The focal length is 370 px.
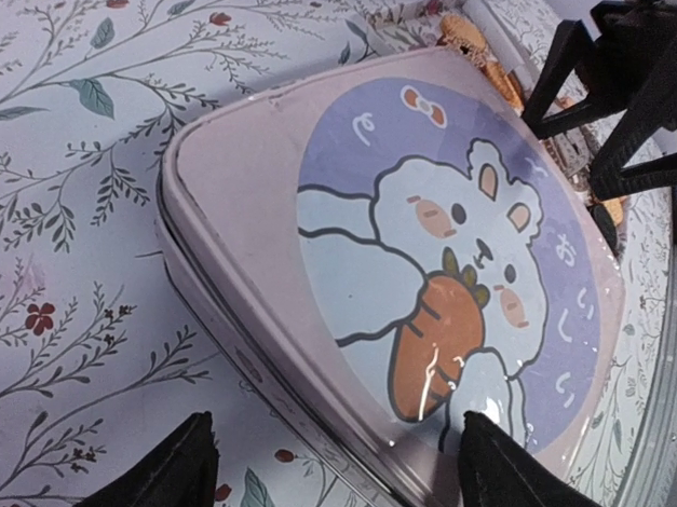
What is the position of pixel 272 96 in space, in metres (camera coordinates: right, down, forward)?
(-0.021, -0.050, 0.108)

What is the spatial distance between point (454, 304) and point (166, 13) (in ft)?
0.773

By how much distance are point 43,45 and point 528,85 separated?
35.3 cm

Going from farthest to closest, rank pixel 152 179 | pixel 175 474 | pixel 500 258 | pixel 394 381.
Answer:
pixel 152 179
pixel 500 258
pixel 394 381
pixel 175 474

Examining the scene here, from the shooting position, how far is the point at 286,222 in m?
0.095

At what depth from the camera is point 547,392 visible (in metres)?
0.114

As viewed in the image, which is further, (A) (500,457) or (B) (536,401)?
(B) (536,401)

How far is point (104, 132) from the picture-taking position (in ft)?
0.486

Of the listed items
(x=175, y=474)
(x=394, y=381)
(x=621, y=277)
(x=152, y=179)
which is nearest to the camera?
(x=175, y=474)

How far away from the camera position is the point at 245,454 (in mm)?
131

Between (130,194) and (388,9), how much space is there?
0.756 ft

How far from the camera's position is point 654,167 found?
0.378 feet

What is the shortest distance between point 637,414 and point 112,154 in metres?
0.441

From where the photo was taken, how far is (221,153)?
0.094 metres

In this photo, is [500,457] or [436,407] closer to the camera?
[500,457]

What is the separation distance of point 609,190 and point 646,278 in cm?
30.2

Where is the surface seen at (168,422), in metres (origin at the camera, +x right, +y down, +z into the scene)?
(-0.067, 0.067, 0.124)

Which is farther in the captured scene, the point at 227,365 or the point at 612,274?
the point at 612,274

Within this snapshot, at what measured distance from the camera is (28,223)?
122 millimetres

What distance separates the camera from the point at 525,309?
12.4 centimetres

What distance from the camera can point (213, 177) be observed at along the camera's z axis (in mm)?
90

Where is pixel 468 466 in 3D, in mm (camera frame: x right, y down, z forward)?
(36, 59, 86)

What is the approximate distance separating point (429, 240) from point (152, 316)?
0.110 meters
